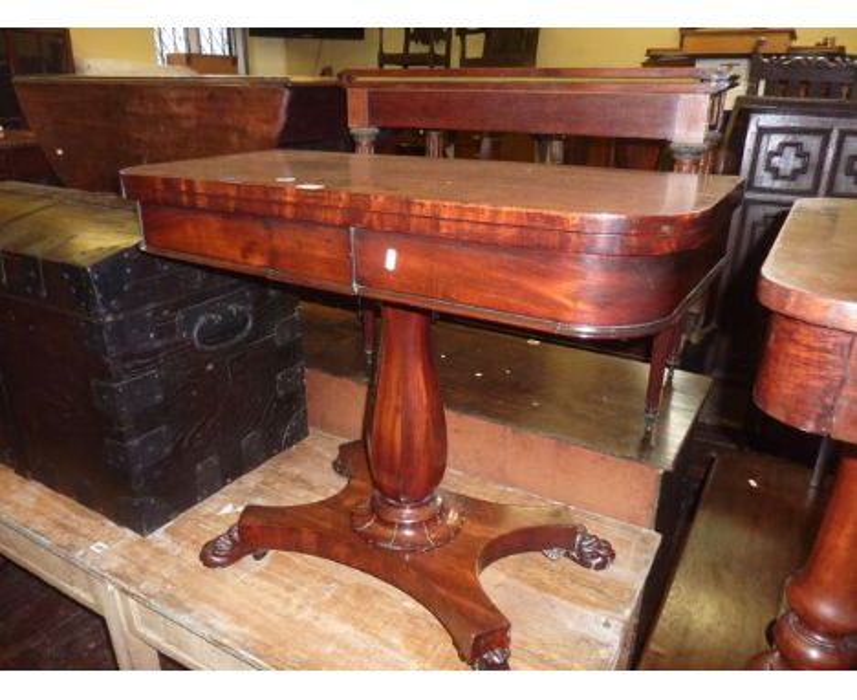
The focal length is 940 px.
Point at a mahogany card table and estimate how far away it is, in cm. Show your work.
Pixel: (420, 272)
Edge pixels: (337, 557), (508, 167)
Span in pixels = √((508 − 337)² + (557 − 167)²) = 426 px
Real span ≈ 55.7 cm
Depth = focal length × real span / span in pixels = 940 × 55.7 / 426 = 122.9 cm
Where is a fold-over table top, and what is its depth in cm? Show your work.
Pixel: (453, 200)
Edge pixels: (123, 178), (727, 206)
Span in pixels = √((727 − 123)² + (206 − 178)²) = 605 px
Real span ≈ 75.7 cm
Depth = focal length × real span / span in pixels = 940 × 75.7 / 605 = 117.6 cm
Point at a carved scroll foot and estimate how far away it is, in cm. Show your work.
Pixel: (585, 550)
Edge pixels: (544, 550), (614, 552)
Span in pixels = √((614 − 544)² + (552 − 550)²) = 70 px
Real span ≈ 11.4 cm
Depth = focal length × real span / span in pixels = 940 × 11.4 / 70 = 153.1 cm
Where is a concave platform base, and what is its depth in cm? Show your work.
Pixel: (420, 570)
Edge pixels: (211, 541), (603, 567)
Span in pixels = √((603 − 211)² + (567 − 541)²) = 393 px
Real span ≈ 63.2 cm
Depth = focal length × real span / span in pixels = 940 × 63.2 / 393 = 151.2 cm
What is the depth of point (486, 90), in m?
1.816
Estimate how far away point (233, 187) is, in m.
1.230
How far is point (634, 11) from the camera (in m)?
1.407
